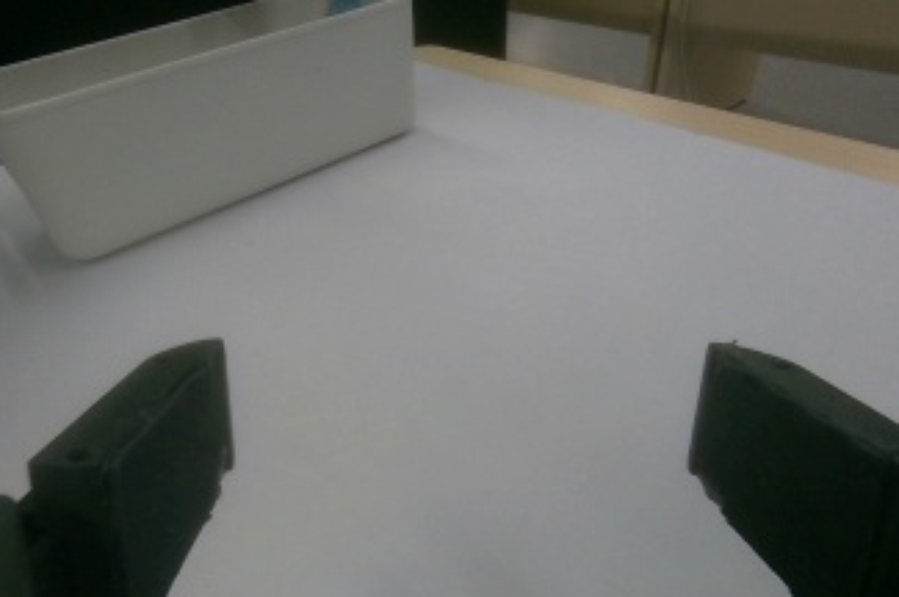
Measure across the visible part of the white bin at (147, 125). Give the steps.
Physical size ≈ 25.6 cm
Opposite edges: (12, 171), (410, 67)
Apparent size = sqrt((410 - 12)^2 + (171 - 67)^2) = 411 px
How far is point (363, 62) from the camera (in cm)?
39.6
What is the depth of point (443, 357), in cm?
26.8
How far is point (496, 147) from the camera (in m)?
0.42
